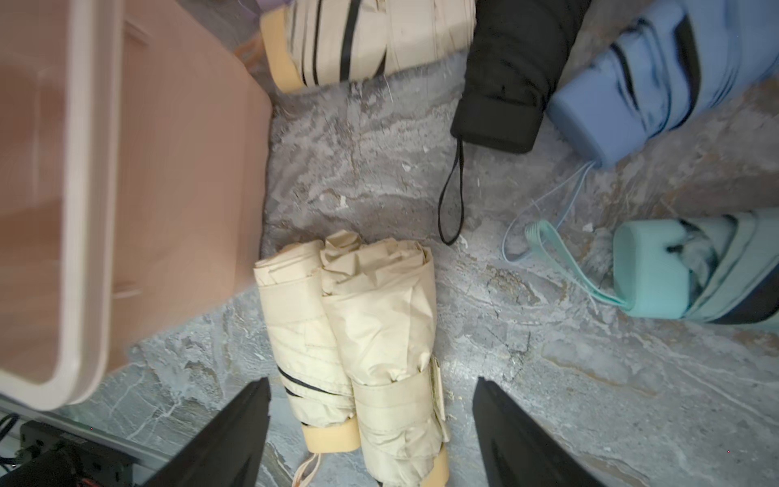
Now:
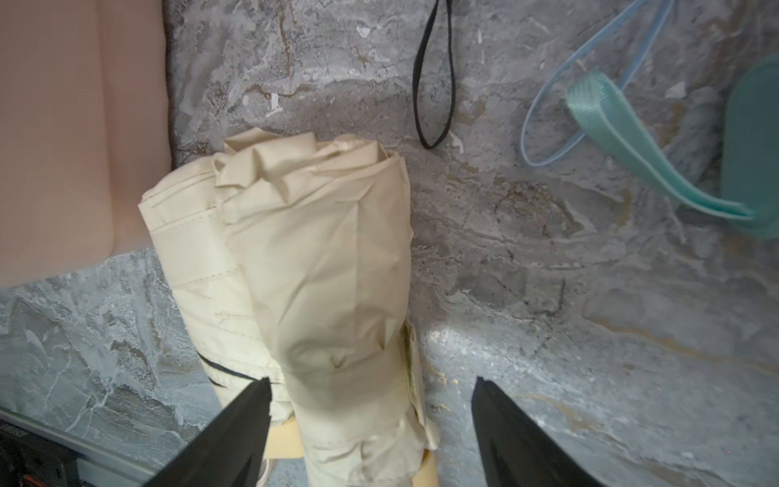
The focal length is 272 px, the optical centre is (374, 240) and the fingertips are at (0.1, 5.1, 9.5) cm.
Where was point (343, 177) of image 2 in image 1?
[406, 274]
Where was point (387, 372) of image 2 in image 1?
[421, 386]
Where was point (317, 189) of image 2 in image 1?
[391, 279]
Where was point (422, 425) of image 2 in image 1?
[440, 424]
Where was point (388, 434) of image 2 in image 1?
[421, 427]
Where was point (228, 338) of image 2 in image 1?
[309, 361]
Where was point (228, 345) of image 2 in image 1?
[308, 367]
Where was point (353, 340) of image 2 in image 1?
[404, 365]
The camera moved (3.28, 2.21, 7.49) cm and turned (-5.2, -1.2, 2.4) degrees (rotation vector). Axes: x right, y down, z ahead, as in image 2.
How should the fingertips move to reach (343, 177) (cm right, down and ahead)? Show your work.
Match in image 1: (406, 274)
Lens distortion: small, but non-square pixels can throw off triangulation
Depth by eye ≈ 8.9 cm
Right of the camera ≈ -1.0 cm
Down from the camera ≈ -1.9 cm
Offset = (right, down, depth) - fingertips = (-1.0, -1.9, 8.9) - (0.1, 5.1, 9.5) = (-1.1, -7.0, -0.6) cm
Between the fingers? no
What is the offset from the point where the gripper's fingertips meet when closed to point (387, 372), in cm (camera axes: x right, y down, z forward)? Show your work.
Match in image 1: (421, 386)
Lens distortion: small
Corrected for the turn = (421, 386) rotated by (5.2, 1.2, -2.4) degrees = (430, 354)
Parallax in x = 430 - 387 = 43 px
Pixels from centre = 430 - 374 = 56 px
Depth = (focal length * move right - pixels from centre * move ahead) / parallax = (272 * 3.28 - 56 * 7.49) / 43 = (892.16 - 419.44) / 43 = 472.72 / 43 = 11.0 cm
Right of the camera ≈ 0.6 cm
Down from the camera ≈ 5.0 cm
Offset = (right, down, depth) - fingertips = (0.6, 5.0, 11.0) - (0.1, 5.1, 9.5) = (0.5, -0.1, 1.5) cm
Between the fingers? maybe
